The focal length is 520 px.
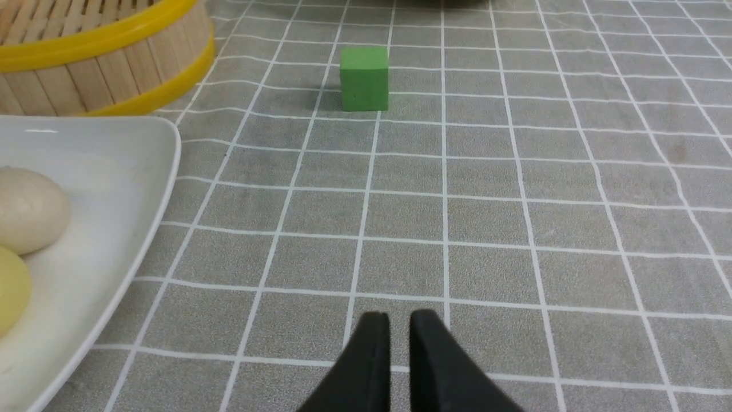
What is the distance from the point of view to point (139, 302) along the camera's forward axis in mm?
259

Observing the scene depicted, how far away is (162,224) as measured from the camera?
29.9cm

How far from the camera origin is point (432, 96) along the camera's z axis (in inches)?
15.92

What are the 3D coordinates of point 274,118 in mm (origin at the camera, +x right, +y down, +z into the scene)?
(-76, -72, 383)

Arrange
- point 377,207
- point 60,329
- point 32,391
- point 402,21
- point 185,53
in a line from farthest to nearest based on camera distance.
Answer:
point 402,21 → point 185,53 → point 377,207 → point 60,329 → point 32,391

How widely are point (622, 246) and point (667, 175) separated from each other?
7.9 cm

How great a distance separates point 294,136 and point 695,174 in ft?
0.874

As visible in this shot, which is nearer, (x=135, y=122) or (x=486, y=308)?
(x=486, y=308)

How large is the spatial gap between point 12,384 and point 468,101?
0.329m

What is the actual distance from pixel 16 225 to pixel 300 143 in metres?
0.172

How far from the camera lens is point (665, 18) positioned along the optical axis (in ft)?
1.648

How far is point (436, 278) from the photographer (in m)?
0.273

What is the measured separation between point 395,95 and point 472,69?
7.7 cm

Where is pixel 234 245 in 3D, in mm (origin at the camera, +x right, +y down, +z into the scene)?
(-80, 17, 291)

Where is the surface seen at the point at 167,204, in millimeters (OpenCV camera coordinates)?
(-115, -6, 287)

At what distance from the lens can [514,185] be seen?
32.8cm

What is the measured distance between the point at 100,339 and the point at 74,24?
30.7 centimetres

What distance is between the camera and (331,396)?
8.0 centimetres

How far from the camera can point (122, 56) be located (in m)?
0.353

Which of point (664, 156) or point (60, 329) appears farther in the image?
point (664, 156)

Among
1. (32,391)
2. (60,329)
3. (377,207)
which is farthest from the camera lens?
(377,207)

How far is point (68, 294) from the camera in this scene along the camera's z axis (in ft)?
0.849
